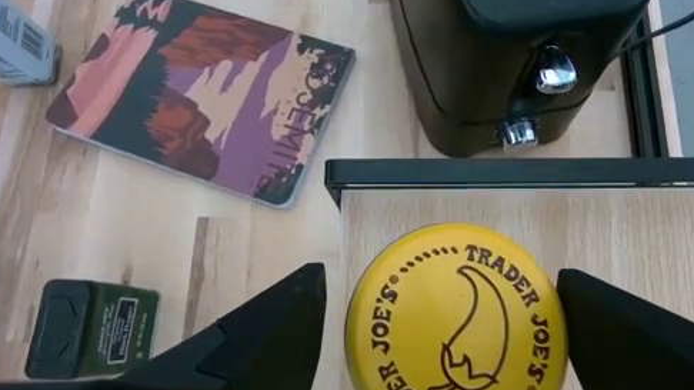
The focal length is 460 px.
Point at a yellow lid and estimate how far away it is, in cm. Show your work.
Location: (457, 332)
Edge pixels: (346, 341), (566, 341)
Size in the image = 566 − 346 = 220 px
Actual size ≈ 4.8 cm
Depth = focal length × actual size ÷ size in the image = 460 × 4.8 ÷ 220 = 10.0 cm
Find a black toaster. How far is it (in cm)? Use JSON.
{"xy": [517, 17], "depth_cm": 24.0}
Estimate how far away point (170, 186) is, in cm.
37.9
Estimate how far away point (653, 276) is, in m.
0.216
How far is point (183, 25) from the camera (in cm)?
41.0
